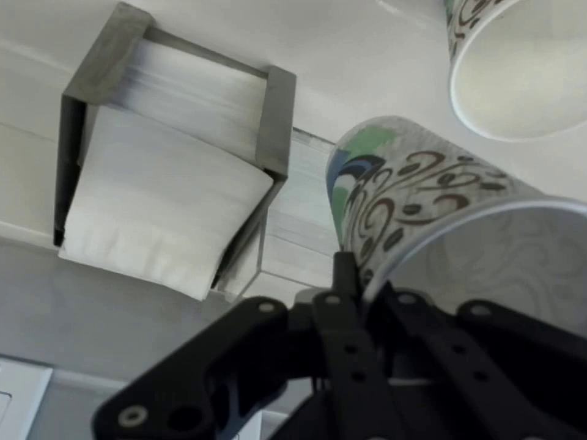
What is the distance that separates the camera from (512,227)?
0.178 meters

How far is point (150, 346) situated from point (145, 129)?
0.588 feet

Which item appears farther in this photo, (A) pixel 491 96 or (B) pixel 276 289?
(B) pixel 276 289

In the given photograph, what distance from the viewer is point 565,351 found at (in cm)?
10.4

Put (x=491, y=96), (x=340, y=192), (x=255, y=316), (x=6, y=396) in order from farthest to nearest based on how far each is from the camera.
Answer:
(x=6, y=396) > (x=491, y=96) > (x=340, y=192) > (x=255, y=316)

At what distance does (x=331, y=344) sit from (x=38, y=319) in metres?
0.319

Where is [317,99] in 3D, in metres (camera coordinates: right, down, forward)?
(0.020, -0.101, 0.377)

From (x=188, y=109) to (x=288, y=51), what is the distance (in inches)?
3.68

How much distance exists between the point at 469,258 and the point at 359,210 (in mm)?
56

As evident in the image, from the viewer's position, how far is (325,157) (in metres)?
0.414

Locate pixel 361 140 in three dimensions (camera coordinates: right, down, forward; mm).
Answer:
(31, -37, 209)

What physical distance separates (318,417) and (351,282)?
6.2 centimetres

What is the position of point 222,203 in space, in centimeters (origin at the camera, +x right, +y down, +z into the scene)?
(-5.4, -1.2, 33.9)

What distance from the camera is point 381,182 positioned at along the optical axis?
171 mm

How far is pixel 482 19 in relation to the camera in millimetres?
210

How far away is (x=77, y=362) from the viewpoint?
0.334 meters

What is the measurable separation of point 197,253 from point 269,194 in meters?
0.090

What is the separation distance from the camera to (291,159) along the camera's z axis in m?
0.392

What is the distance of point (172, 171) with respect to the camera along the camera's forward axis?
319mm

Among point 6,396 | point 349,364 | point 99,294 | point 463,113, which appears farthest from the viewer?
point 99,294

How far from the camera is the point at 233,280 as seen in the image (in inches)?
14.26

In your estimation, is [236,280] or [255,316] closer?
[255,316]
